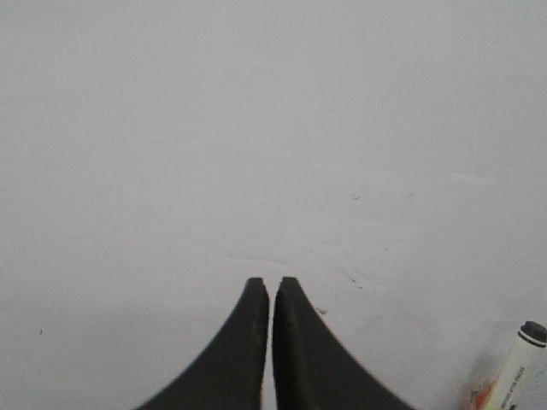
The end effector points straight at the black cap after shifting 149 mm to the right and 88 mm down.
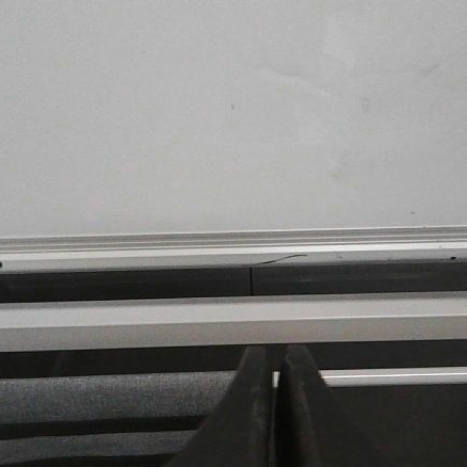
The end effector points straight at the whiteboard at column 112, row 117 after shifting 66 mm to the left and 40 mm up.
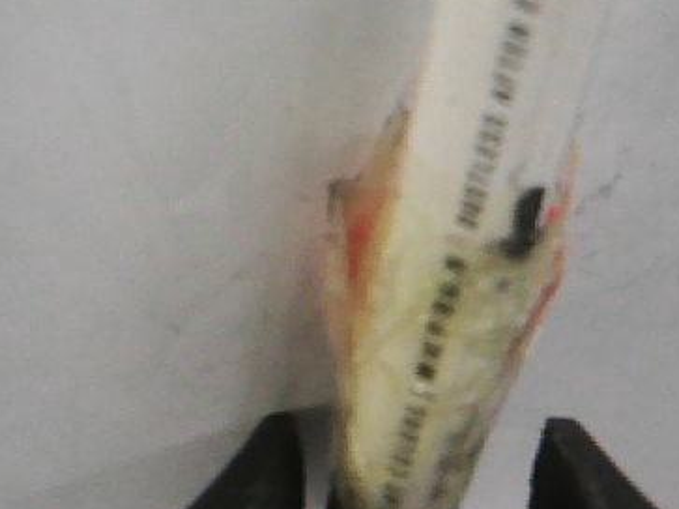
The end effector points straight at the whiteboard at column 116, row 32 after shifting 28 mm to the left and 58 mm up.
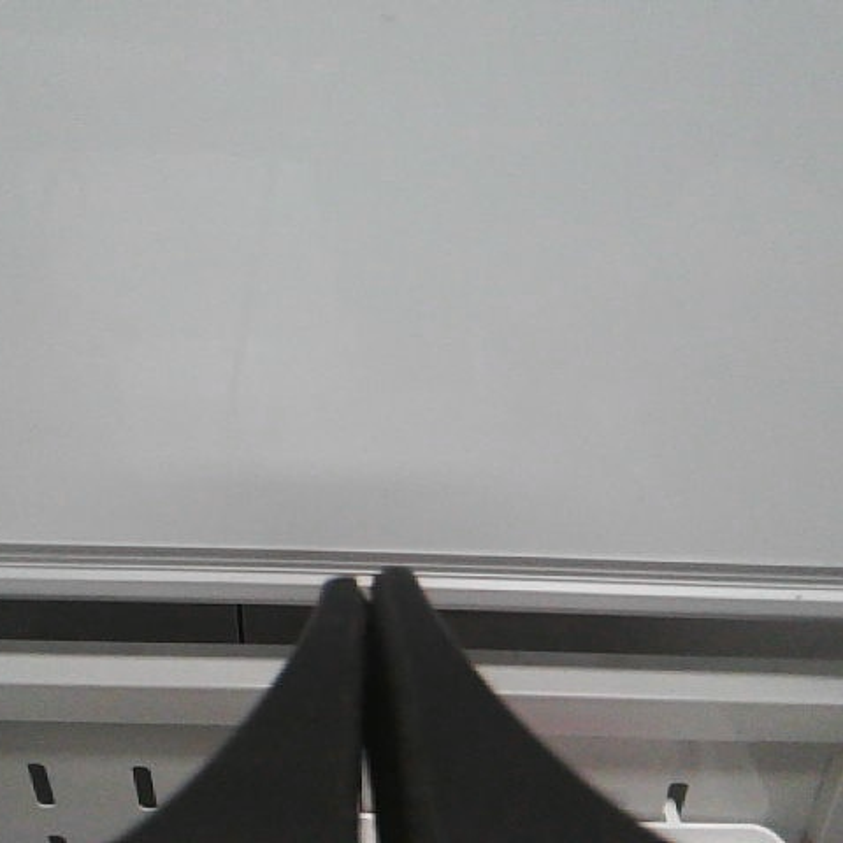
The end effector points straight at the whiteboard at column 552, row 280 after shifting 48 mm to the right and 22 mm up.
